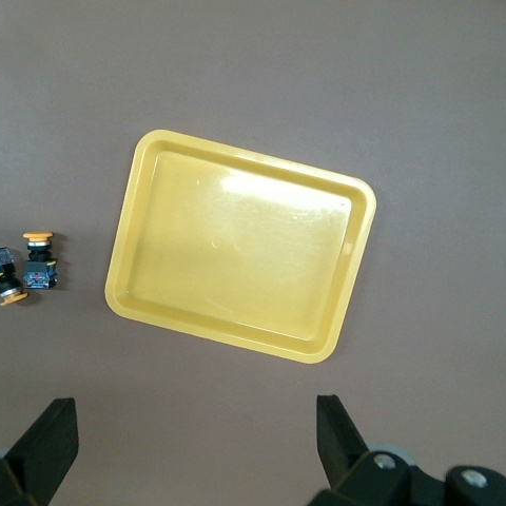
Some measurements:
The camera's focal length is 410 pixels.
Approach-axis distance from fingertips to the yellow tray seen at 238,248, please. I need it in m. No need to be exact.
0.42 m
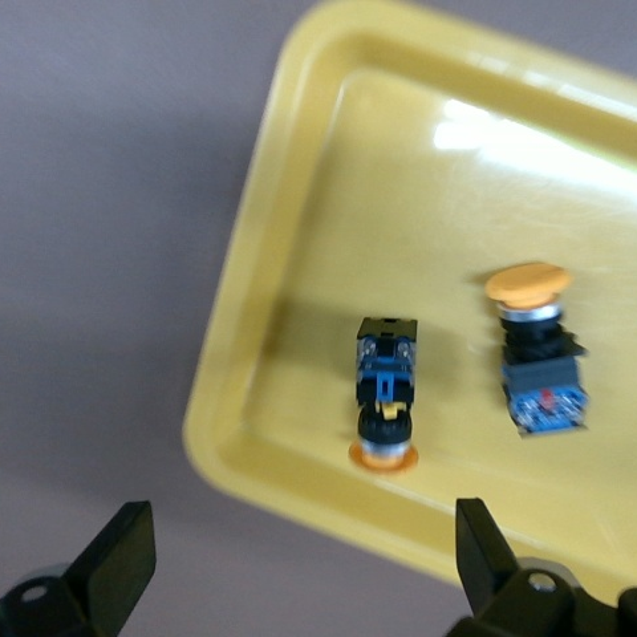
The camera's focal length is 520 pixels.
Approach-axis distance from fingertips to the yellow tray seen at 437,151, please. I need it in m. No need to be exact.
0.10 m
